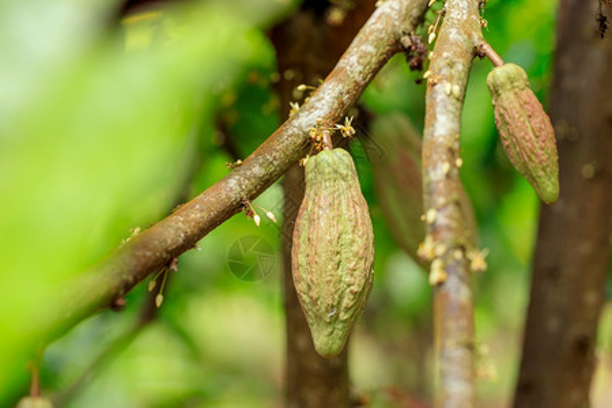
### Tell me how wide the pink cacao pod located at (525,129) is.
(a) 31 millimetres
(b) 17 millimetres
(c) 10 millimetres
a

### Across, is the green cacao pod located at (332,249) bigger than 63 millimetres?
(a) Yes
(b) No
b

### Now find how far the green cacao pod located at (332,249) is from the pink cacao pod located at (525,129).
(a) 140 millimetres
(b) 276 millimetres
a

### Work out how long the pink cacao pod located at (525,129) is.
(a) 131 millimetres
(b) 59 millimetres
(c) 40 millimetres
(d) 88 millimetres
d

